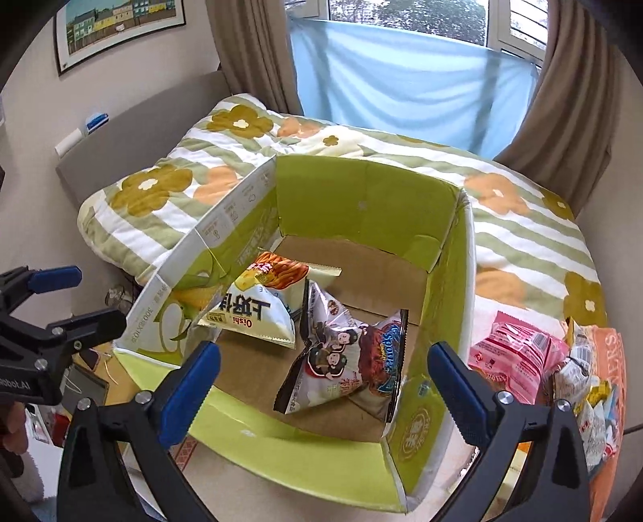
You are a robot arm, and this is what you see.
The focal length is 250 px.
Input: Please report the distance between the lens and the flowered green-striped quilt near (522, 225).
[A] 24.8 centimeters
[B] 39.1 centimeters
[C] 61.7 centimeters
Output: C
Input: Looking at this photo, is point (332, 214) farther from the camera than point (219, 224)?
[A] Yes
[B] No
Output: A
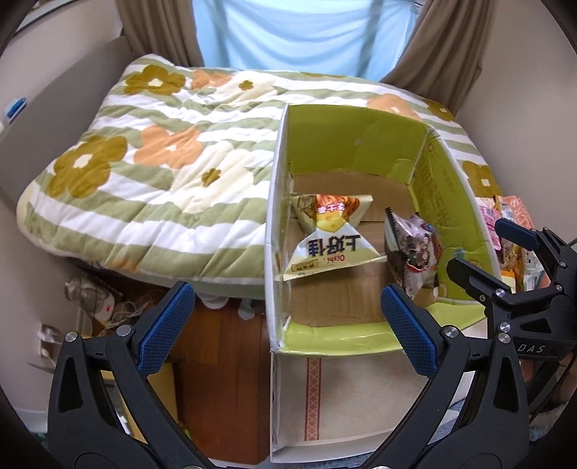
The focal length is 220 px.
Input: Please report the distance between the lens and the wooden floor near (223, 378).
[A] 131.1 centimeters
[B] 72.5 centimeters
[C] 40.1 centimeters
[D] 22.2 centimeters
Output: B
Input: Looking at this photo, is the flowered green-striped quilt near (151, 162) farther from the camera than the box near (448, 186)?
[A] No
[B] Yes
Output: B
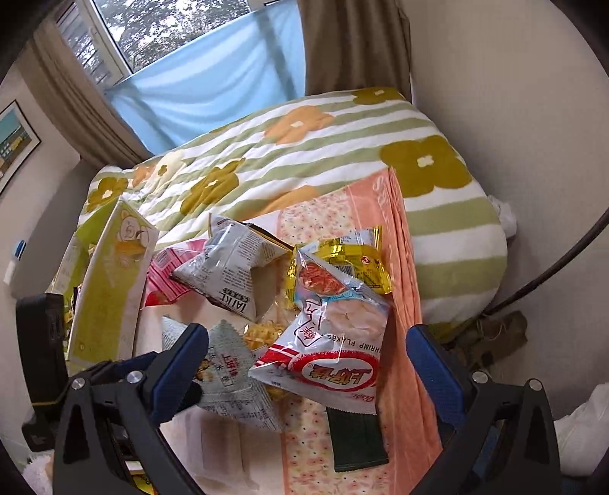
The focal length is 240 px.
Input: Please report the distance between the lens and the dark green flat pack near (355, 439).
[A] 31.7 centimeters
[B] 4.2 centimeters
[C] 8.3 centimeters
[D] 16.2 centimeters
Output: D
Input: Looking at this photo, is the orange floral cloth near (362, 213) farther from the camera than the striped flower quilt near (305, 152)?
[A] No
[B] Yes
Output: A
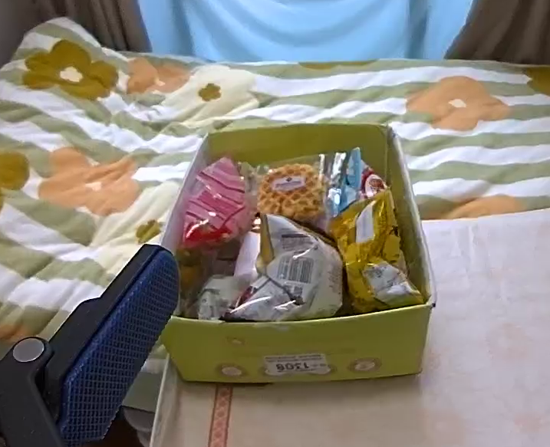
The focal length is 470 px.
Input: Please report the distance between the lens and the bed near (495, 123).
[A] 310.5 centimeters
[B] 116.9 centimeters
[C] 190.5 centimeters
[D] 505.9 centimeters
Output: B
Input: Looking at this photo, is point (274, 82) farther from the camera than the green snack box near (296, 261)?
[A] Yes
[B] No
Output: A
